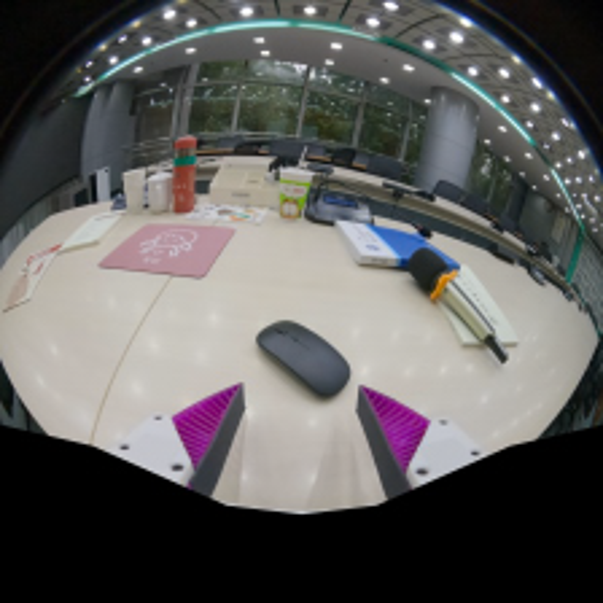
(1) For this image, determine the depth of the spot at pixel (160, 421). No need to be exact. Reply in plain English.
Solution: Relative to the camera, the spot at pixel (160, 421) sits at a depth of 9 centimeters.
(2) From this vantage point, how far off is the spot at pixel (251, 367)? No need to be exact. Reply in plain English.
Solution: The z-distance from the camera to the spot at pixel (251, 367) is 24 centimeters.
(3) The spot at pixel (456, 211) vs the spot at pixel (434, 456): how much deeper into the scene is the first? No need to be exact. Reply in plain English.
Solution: Relative to the camera, the spot at pixel (456, 211) is deeper than the spot at pixel (434, 456) by 168 centimeters.
